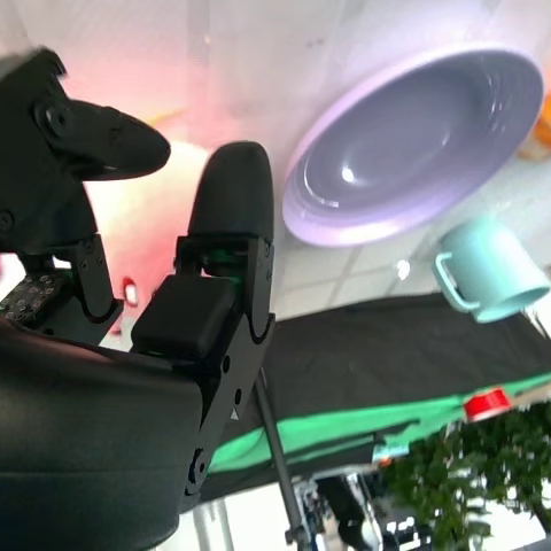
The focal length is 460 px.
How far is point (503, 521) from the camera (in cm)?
375.6
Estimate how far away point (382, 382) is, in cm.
91.9
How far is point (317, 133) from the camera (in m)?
0.290
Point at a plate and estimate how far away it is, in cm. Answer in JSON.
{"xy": [418, 142], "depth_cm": 35.4}
